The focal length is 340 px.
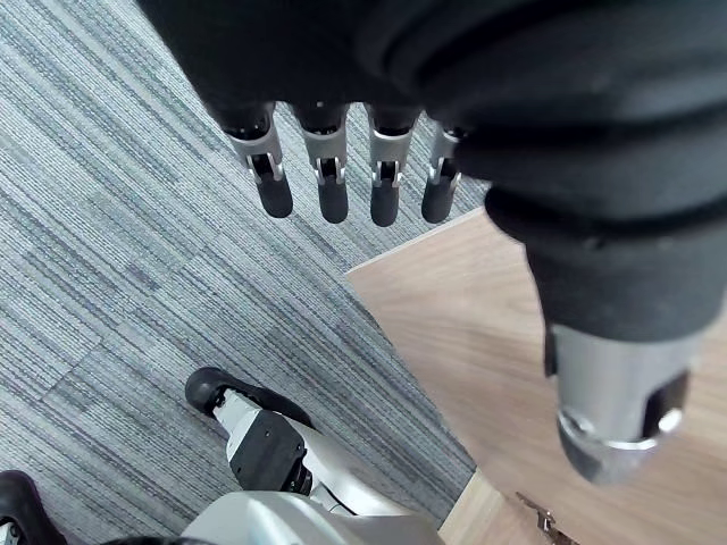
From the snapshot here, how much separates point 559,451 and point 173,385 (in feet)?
1.555

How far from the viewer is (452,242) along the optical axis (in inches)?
9.55

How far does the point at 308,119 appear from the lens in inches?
5.16

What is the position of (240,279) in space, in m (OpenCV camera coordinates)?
(-0.201, -0.004, 0.519)

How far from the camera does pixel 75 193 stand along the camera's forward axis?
461 mm

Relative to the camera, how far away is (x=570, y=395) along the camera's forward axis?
2.55 inches

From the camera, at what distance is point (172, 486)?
0.467 meters

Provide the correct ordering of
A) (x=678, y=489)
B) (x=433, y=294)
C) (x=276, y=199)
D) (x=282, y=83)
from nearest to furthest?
(x=282, y=83), (x=276, y=199), (x=678, y=489), (x=433, y=294)

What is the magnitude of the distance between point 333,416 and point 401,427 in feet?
0.396

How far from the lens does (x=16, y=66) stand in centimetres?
44.8

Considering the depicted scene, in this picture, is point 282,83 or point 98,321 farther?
point 98,321

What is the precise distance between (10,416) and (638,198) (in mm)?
631

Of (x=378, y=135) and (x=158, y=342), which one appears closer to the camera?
(x=378, y=135)

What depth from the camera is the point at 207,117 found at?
0.523 meters

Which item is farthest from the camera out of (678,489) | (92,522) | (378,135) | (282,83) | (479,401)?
(92,522)

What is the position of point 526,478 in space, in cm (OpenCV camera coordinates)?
(18.4, 23.7, 42.0)

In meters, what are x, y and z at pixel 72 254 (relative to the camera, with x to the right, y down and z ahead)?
(-0.396, -0.036, 0.455)

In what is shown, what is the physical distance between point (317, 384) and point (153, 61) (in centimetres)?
53.5

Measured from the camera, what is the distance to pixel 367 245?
59.4cm

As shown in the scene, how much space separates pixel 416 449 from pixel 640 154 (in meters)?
0.627

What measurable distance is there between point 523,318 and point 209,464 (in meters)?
0.475

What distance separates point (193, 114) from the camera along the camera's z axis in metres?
0.516
